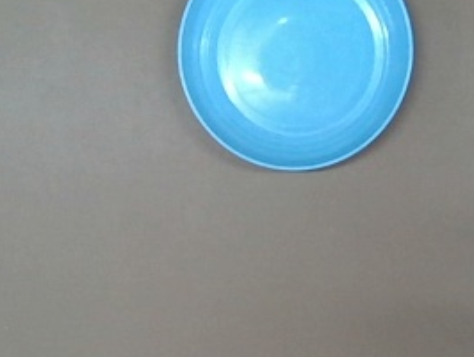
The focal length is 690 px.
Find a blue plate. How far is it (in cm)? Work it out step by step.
Position in the image: (296, 33)
Endpoints: (179, 50), (412, 50)
Size in the image = 412 − 179 = 233 px
Real size ≈ 19.9 cm
Distance from the camera = focal length × real size ÷ size in the image = 690 × 19.9 ÷ 233 = 58.9 cm
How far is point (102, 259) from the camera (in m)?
0.634
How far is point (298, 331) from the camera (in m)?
0.636
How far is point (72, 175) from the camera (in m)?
0.626
